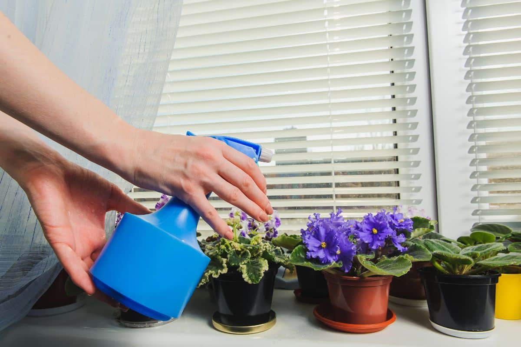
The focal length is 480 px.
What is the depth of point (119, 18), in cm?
76.3
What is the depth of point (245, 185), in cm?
48.9
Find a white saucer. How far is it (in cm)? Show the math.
Pixel: (462, 332)
Edges: (430, 323), (489, 335)
Size in the image = √((489 - 430)² + (335 - 323)²) = 60 px
Physical size ≈ 8.2 cm
Depth = focal length · physical size / size in the image = 480 · 8.2 / 60 = 65.6 cm
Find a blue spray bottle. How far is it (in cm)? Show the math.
Pixel: (159, 253)
Edges: (120, 302), (249, 142)
Size in the image = √((249 - 120)² + (302 - 142)²) = 206 px
Physical size ≈ 19.8 cm
Depth = focal length · physical size / size in the image = 480 · 19.8 / 206 = 46.1 cm
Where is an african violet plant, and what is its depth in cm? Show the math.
Pixel: (359, 244)
Edges: (273, 242), (433, 228)
Size in the image = √((433 - 273)² + (242 - 228)²) = 161 px
Physical size ≈ 22.3 cm
Depth = focal length · physical size / size in the image = 480 · 22.3 / 161 = 66.5 cm
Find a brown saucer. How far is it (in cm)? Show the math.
Pixel: (348, 327)
Edges: (313, 313), (393, 321)
Size in the image = √((393 - 313)² + (321 - 313)²) = 80 px
Physical size ≈ 11.4 cm
Depth = focal length · physical size / size in the image = 480 · 11.4 / 80 = 68.4 cm
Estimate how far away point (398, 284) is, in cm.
79.3
